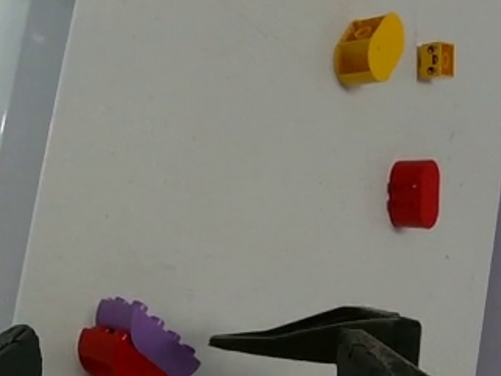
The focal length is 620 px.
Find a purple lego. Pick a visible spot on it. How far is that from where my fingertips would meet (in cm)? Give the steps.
Where the fingertips would meet: pixel (186, 341), depth ≈ 14.9 cm
Purple lego: pixel (155, 344), depth ≈ 33.8 cm
Forward = object depth - fingertip depth = 33.8 - 14.9 = 18.9 cm
Right of the fingertips ≈ -2.4 cm
Down from the fingertips ≈ 2.3 cm
Distance = √(forward² + right² + down²) = √(18.9² + (-2.4)² + 2.3²) = 19.2 cm
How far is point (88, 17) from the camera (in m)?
0.323
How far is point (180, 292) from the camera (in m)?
0.390
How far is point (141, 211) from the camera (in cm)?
36.1
